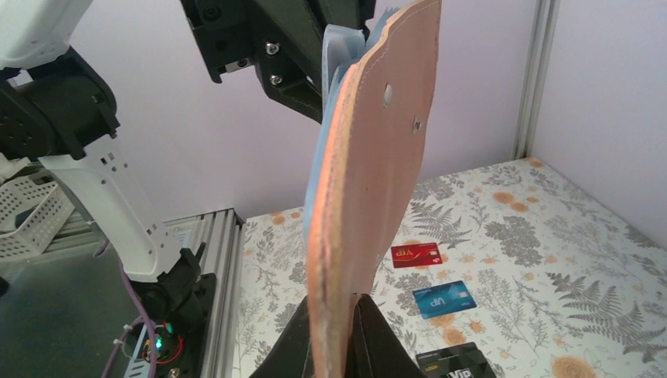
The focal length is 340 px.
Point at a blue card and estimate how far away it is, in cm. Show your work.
Location: (443, 299)
Edges: (418, 305), (469, 293)
Size in pixels = sqrt((469 - 418)^2 + (305 - 293)^2) = 52 px
Physical size ≈ 8.4 cm
Distance = focal length * physical size / size in pixels = 340 * 8.4 / 52 = 54.9 cm
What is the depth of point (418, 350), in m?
0.470
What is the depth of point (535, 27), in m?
0.680
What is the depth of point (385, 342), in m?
0.065
